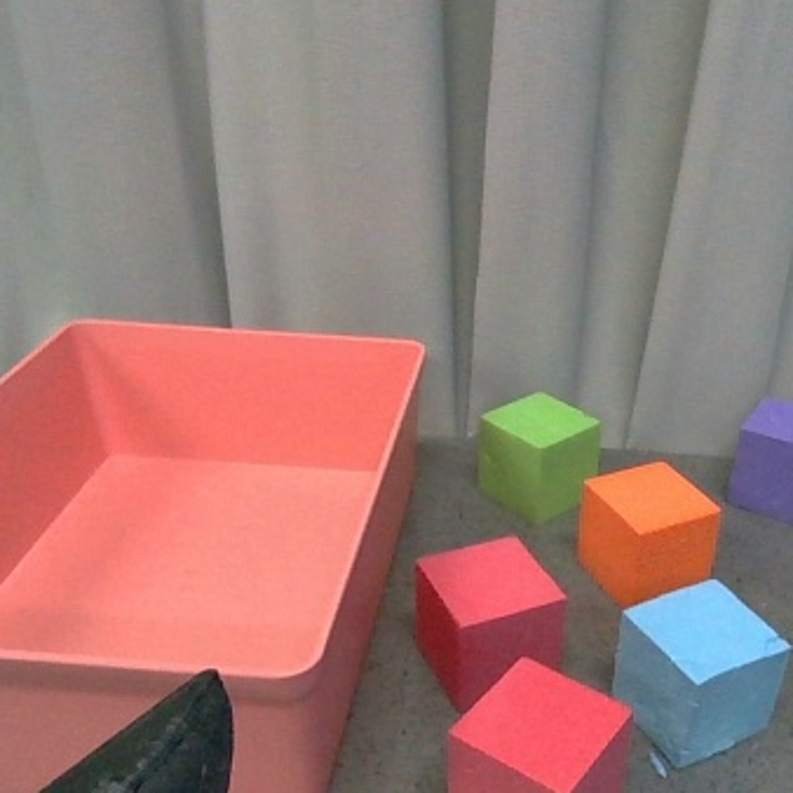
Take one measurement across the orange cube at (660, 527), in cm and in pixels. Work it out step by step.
Physical size ≈ 9.0 cm
Opposite edges: (580, 550), (718, 511)
Size in the image = sqrt((718 - 580)^2 + (550 - 511)^2) = 143 px
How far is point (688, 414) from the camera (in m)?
0.713
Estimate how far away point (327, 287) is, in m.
0.679
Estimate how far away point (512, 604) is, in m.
0.468
